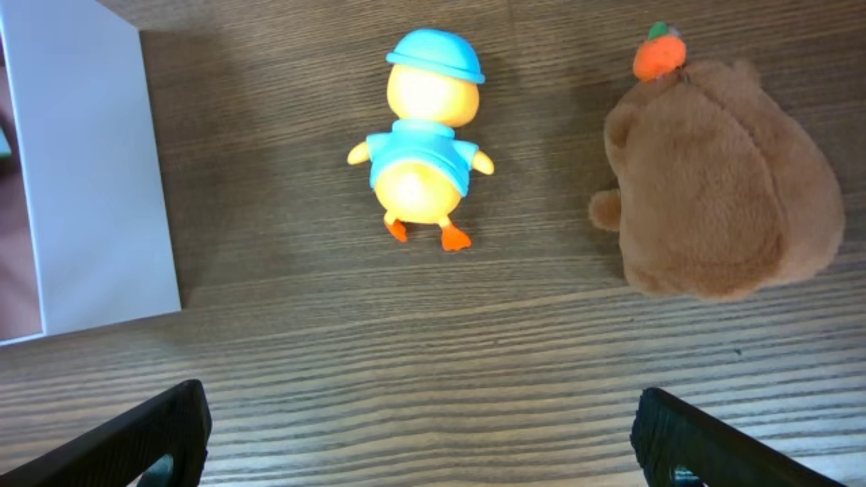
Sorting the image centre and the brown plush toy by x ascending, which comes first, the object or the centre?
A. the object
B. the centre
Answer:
B
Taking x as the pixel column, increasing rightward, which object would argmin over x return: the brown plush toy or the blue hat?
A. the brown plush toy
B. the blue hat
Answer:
B
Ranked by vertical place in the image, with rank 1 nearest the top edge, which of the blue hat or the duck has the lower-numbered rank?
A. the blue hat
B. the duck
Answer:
A
